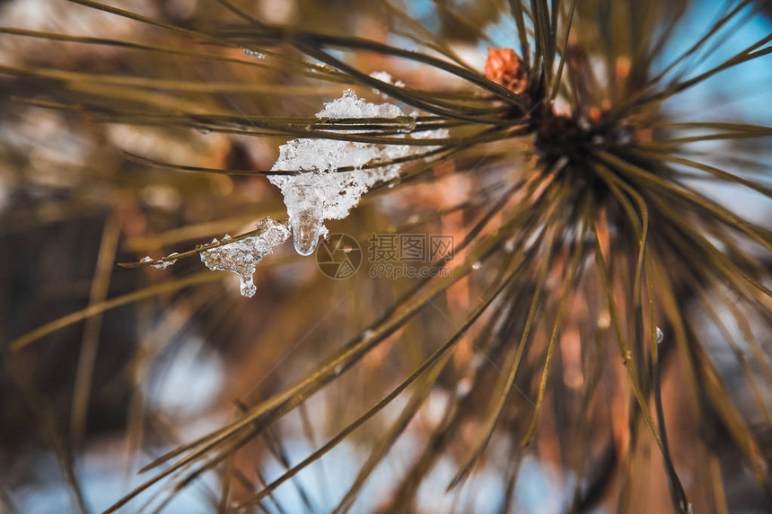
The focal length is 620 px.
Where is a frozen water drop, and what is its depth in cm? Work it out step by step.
Position in the image: (307, 219)
Edge pixels: (304, 255), (309, 186)
Span in pixels = √((309 - 304)² + (255 - 186)²) = 69 px
Physical span ≈ 1.5 cm
Depth = focal length × physical span / span in pixels = 620 × 1.5 / 69 = 13.5 cm
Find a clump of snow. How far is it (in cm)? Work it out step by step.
Position in the image: (329, 157)
Edge pixels: (288, 215), (399, 109)
Span in pixels = √((399 - 288)² + (215 - 109)²) = 153 px
Physical span ≈ 3.3 cm
Depth = focal length × physical span / span in pixels = 620 × 3.3 / 153 = 13.4 cm
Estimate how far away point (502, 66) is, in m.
0.14
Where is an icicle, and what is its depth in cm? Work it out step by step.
Position in the image: (246, 253)
Edge pixels: (213, 270), (286, 227)
Span in pixels = √((286 - 213)² + (270 - 227)²) = 85 px
Physical span ≈ 1.8 cm
Depth = focal length × physical span / span in pixels = 620 × 1.8 / 85 = 13.1 cm
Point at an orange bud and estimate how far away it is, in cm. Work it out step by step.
Position in the image: (506, 69)
Edge pixels: (487, 48), (524, 91)
Span in pixels = √((524 - 487)² + (91 - 48)²) = 57 px
Physical span ≈ 1.3 cm
Depth = focal length × physical span / span in pixels = 620 × 1.3 / 57 = 14.1 cm
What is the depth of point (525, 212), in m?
0.15
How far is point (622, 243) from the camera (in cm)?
17.8
